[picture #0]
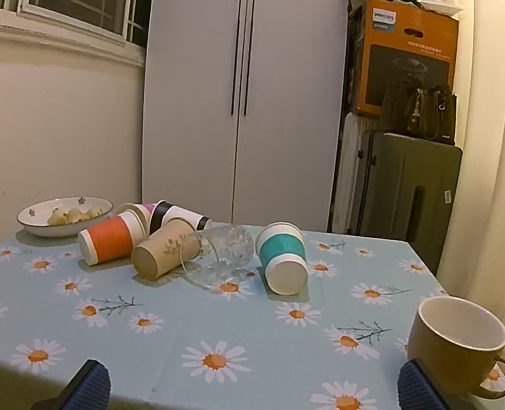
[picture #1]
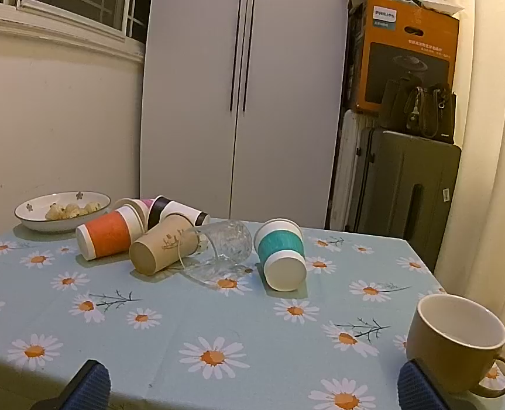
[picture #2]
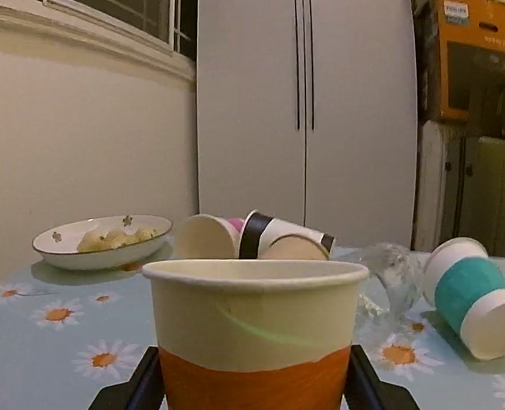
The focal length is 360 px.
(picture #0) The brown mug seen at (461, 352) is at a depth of 0.25 metres.
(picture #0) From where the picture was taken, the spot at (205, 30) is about 1.69 metres away.
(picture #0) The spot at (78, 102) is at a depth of 1.25 metres.
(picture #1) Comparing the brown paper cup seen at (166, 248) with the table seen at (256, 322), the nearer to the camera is the table.
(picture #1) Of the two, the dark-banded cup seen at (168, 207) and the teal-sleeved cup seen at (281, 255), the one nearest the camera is the teal-sleeved cup.
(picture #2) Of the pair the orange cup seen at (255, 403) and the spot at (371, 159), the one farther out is the spot at (371, 159).
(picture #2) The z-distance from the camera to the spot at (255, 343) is 0.08 metres.
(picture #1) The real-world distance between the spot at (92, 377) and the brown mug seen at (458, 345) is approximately 0.29 metres.
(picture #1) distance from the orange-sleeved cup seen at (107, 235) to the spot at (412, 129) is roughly 1.15 metres
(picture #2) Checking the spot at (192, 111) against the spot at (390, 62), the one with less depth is the spot at (390, 62).
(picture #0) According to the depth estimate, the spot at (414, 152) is 1.24 metres from the camera.
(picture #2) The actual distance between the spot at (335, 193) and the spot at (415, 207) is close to 0.38 metres.
